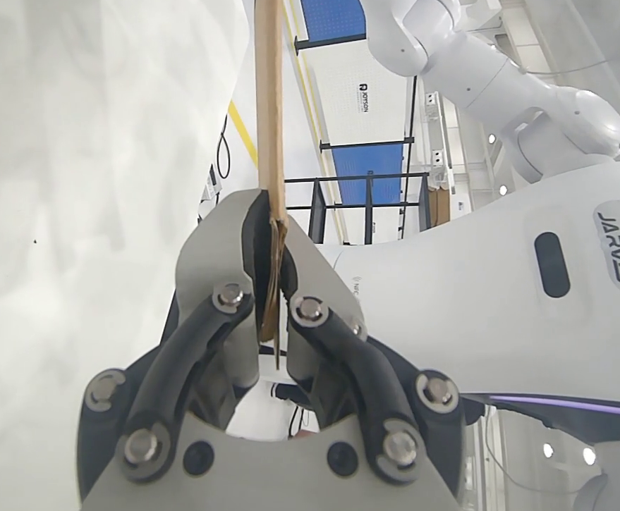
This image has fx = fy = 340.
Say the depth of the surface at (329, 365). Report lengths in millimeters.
83

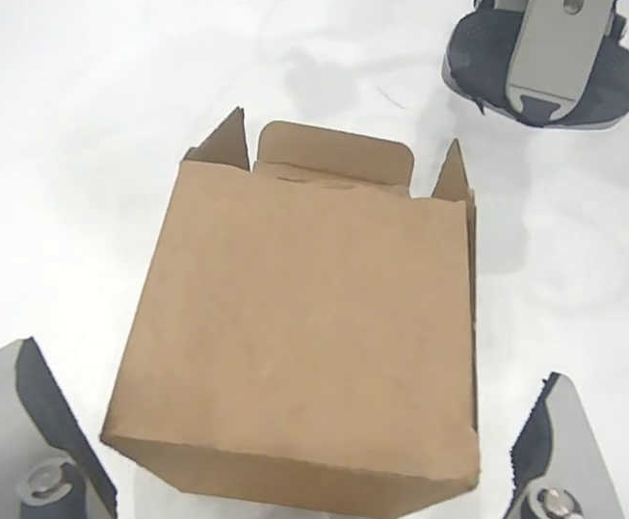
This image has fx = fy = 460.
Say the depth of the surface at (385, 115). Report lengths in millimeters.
282

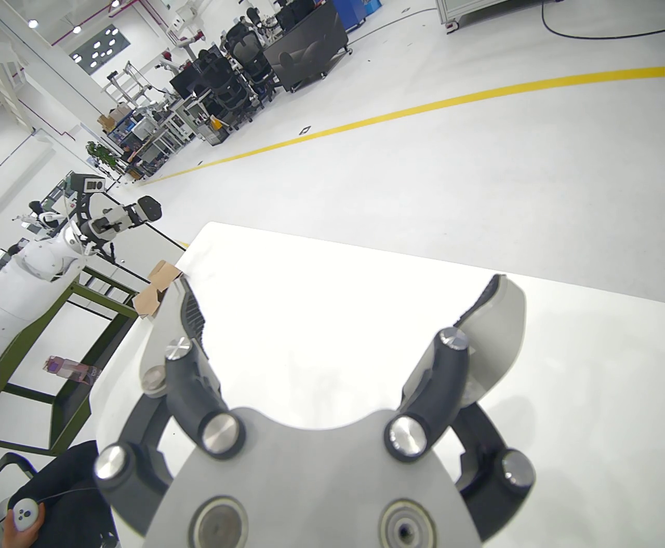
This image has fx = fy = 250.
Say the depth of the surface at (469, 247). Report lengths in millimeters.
956

